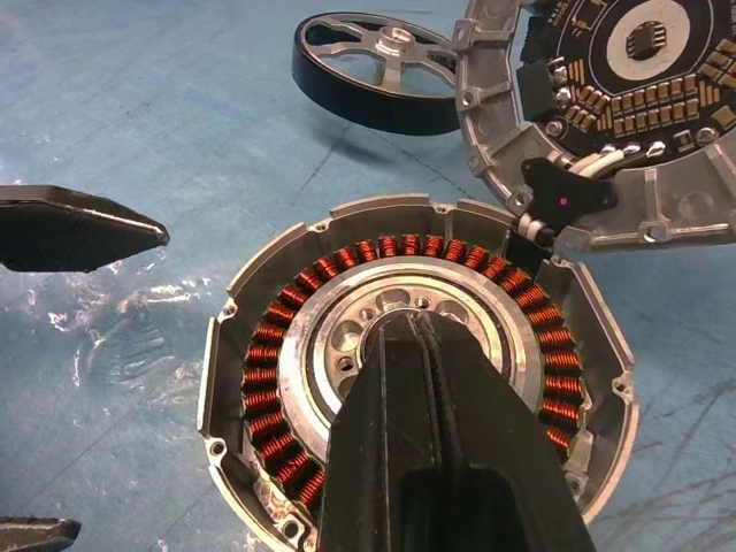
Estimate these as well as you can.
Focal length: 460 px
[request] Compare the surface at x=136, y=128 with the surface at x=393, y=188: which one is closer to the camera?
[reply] the surface at x=393, y=188
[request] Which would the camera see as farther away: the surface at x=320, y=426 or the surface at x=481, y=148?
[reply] the surface at x=481, y=148
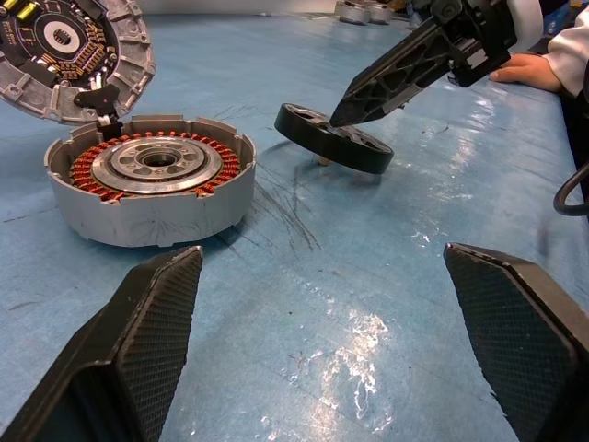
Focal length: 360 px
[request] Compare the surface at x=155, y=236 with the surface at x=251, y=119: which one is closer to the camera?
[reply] the surface at x=155, y=236
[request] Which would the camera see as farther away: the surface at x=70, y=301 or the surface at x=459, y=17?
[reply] the surface at x=459, y=17
